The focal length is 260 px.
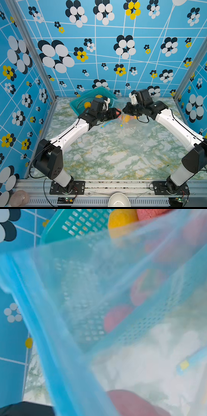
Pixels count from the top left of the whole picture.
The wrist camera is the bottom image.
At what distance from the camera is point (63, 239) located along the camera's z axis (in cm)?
52.0

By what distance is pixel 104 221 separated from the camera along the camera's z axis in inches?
20.07

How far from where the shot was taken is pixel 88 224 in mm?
509

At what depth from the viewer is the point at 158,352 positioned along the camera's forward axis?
0.352 meters

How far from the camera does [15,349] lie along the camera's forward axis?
715 mm

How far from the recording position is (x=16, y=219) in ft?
2.324

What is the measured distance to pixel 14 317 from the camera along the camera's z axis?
71.2 centimetres

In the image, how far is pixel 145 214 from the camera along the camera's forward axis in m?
0.403
